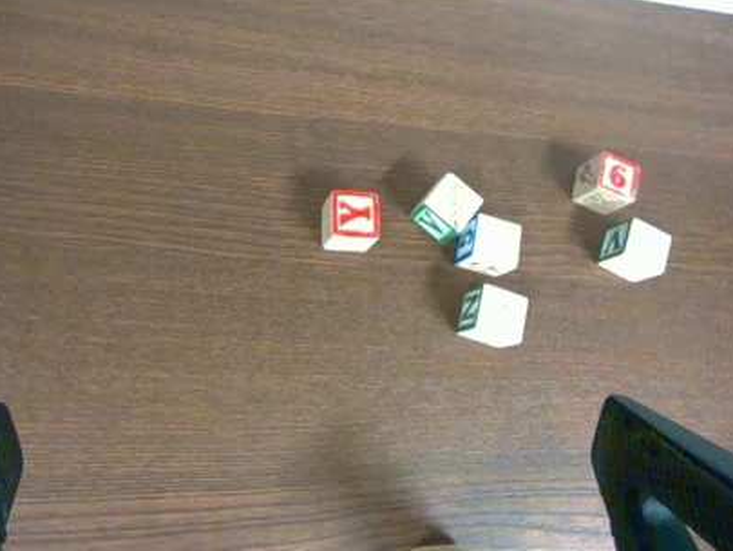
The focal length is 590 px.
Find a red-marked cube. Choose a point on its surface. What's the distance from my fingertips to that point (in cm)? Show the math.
Where the fingertips would meet: at (305, 434), depth ≈ 9.5 cm
Red-marked cube: at (352, 209), depth ≈ 36.5 cm
Forward = object depth − fingertip depth = 36.5 − 9.5 = 27.0 cm
Right of the fingertips ≈ 2.6 cm
Down from the fingertips ≈ -4.4 cm
Total distance = √(forward² + right² + down²) = √(27.0² + 2.6² + (-4.4)²) = 27.5 cm
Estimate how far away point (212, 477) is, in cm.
33.2
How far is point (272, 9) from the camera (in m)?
0.436
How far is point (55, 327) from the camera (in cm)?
34.1
